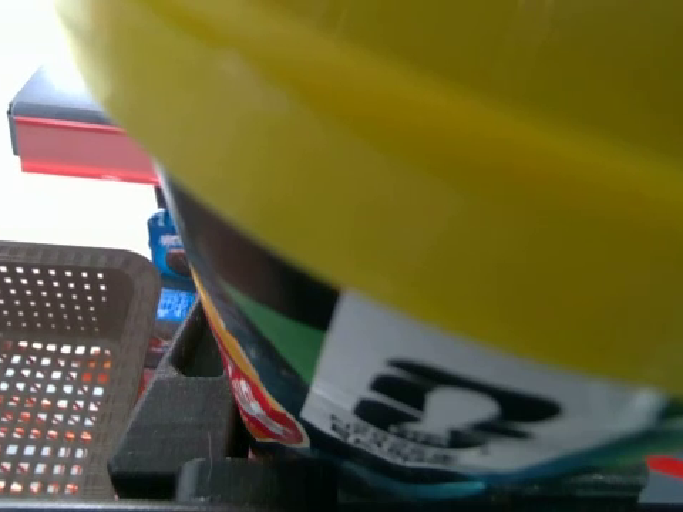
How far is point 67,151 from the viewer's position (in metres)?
0.311

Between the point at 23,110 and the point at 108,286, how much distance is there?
0.438 ft

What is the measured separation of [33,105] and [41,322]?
0.149 meters

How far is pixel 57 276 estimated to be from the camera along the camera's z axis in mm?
293

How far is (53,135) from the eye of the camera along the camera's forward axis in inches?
11.98

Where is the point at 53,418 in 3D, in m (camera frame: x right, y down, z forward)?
(-0.194, 0.109, 0.296)

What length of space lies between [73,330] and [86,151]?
0.127 meters

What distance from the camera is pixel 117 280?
0.983 ft

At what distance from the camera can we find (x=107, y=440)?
24.4 centimetres

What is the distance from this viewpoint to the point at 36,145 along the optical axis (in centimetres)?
30.7

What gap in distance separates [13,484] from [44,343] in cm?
9.2

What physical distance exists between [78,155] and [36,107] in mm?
40

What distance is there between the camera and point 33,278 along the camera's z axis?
291 mm

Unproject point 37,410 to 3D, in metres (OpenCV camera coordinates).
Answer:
(-0.205, 0.104, 0.296)

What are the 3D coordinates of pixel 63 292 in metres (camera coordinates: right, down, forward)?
(-0.188, 0.024, 0.299)

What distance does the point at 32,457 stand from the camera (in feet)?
0.928

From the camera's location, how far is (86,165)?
12.51 inches

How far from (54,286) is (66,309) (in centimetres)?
1.9
